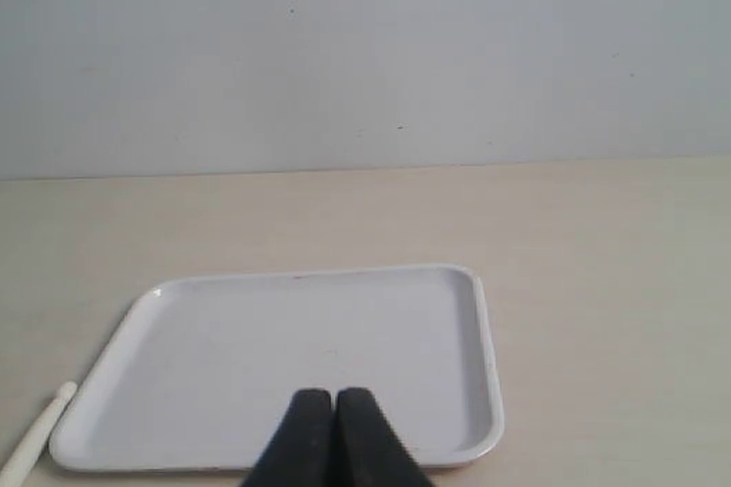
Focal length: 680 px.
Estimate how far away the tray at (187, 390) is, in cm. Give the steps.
Real size ≈ 26.1 cm
Opposite edges: (91, 371), (493, 364)
Size in the image = √((493 - 91)² + (371 - 364)²) = 402 px
Depth = focal length × real size / size in the image = 680 × 26.1 / 402 = 44.1 cm
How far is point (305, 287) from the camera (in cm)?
52.1
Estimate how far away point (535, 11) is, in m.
0.601
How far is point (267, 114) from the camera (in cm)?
70.9
